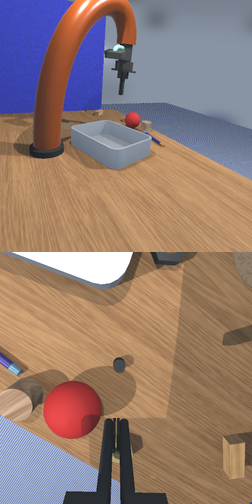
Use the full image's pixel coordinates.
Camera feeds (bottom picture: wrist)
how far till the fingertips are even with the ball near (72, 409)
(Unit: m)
0.07 m.
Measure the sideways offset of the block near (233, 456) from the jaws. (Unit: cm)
16 cm right.
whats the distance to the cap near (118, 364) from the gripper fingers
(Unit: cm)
13 cm.
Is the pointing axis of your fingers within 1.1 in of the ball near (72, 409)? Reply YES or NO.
NO.
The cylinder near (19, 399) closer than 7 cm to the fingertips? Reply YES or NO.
NO.
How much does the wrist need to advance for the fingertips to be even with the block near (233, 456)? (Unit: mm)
120 mm.
